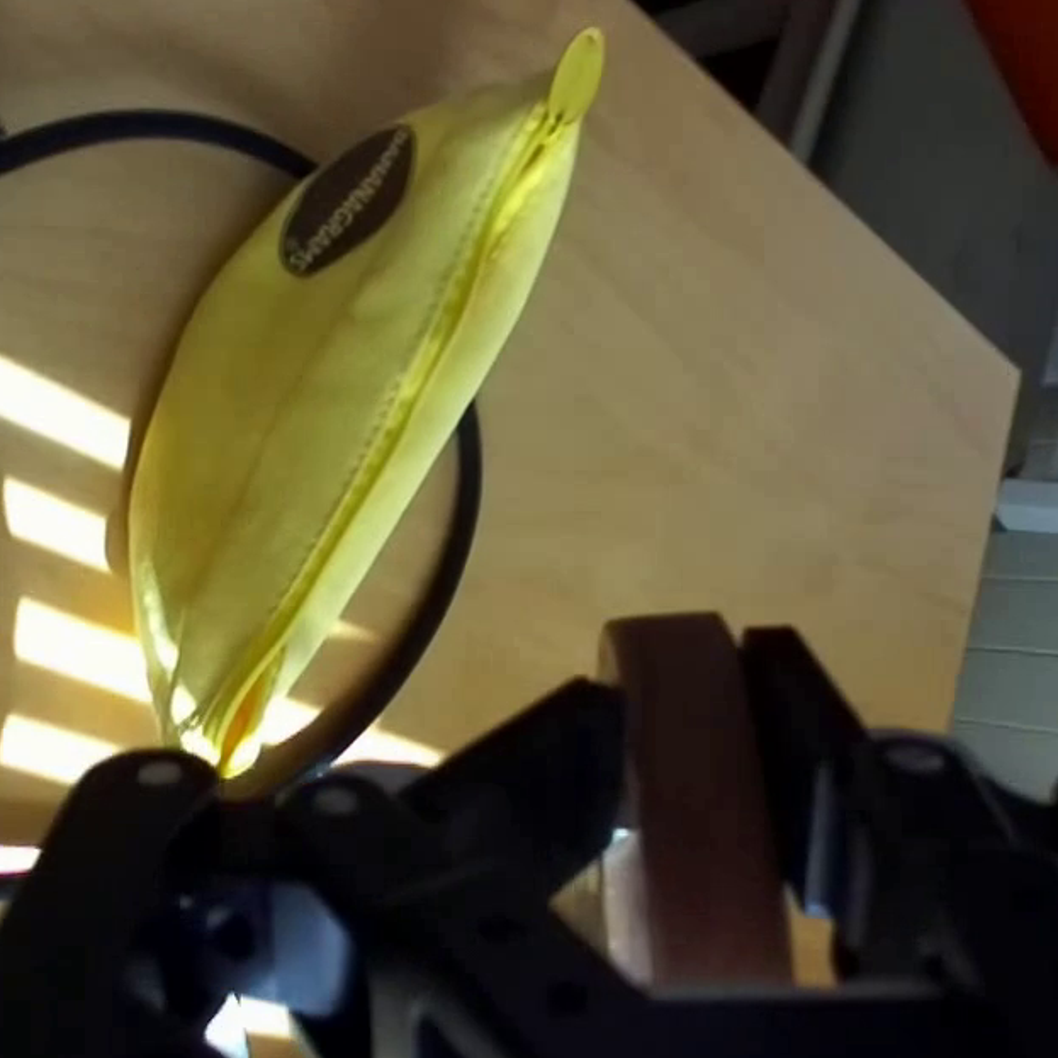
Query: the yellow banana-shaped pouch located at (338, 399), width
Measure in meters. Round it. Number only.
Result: 0.08
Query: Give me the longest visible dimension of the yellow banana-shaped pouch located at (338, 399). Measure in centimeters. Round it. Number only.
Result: 18
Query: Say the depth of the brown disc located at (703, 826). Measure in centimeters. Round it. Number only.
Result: 15
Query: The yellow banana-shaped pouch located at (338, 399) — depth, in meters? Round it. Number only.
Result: 0.32
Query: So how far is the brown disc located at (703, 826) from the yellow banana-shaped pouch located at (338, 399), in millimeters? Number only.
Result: 194
